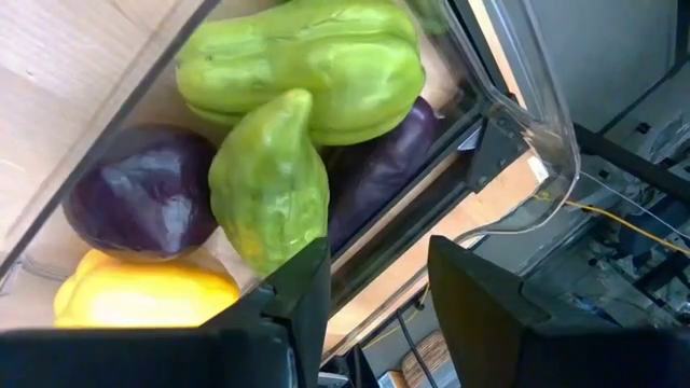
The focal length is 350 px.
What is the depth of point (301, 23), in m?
0.128
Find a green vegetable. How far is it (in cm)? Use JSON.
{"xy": [266, 176], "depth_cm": 12.9}
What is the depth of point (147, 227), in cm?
14.6
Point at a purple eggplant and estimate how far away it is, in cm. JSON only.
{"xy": [137, 204], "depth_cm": 14.1}
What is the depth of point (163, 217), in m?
0.146
